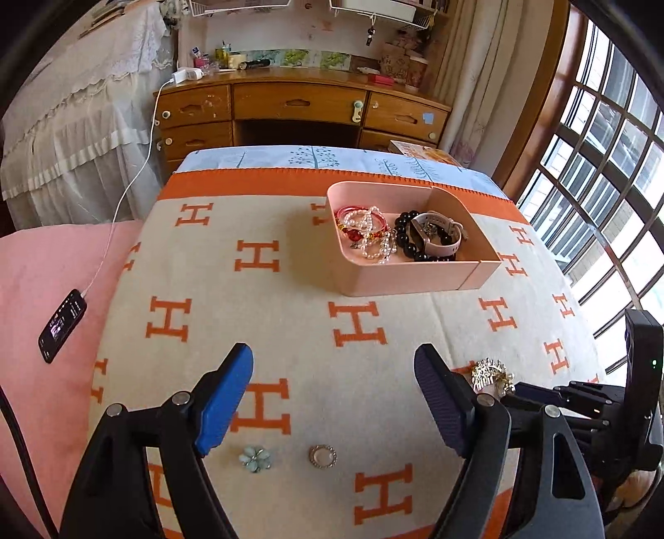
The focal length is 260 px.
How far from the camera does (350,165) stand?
401 mm

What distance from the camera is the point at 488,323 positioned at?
0.784ft

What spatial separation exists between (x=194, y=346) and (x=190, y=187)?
24.8 cm

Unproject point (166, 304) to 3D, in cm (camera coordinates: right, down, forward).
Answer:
(-15.6, 2.1, 20.6)

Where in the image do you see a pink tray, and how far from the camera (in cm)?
(407,282), 23.2 cm

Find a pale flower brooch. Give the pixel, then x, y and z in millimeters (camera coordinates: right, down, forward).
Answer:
(254, 458), at (-51, 119, 135)

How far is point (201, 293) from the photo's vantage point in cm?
21.9

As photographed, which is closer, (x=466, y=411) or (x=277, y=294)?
(x=466, y=411)

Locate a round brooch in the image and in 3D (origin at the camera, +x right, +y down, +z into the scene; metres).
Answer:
[322, 456], at (-0.006, 0.125, 0.152)

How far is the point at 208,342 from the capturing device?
193 millimetres

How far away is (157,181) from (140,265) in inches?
41.02

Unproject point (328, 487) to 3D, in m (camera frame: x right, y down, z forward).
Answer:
(-0.001, 0.146, 0.138)

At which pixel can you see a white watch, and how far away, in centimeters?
[439,238], 30.4 centimeters

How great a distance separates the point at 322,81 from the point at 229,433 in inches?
38.46

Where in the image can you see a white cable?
[113,223]

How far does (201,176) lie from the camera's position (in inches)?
13.22

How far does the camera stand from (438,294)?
0.25 meters

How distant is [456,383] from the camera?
77 mm

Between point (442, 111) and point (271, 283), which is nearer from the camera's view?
point (271, 283)

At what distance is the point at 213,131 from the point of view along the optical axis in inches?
31.52

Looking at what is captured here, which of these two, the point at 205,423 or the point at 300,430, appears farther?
the point at 300,430

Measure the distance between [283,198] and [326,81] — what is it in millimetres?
703
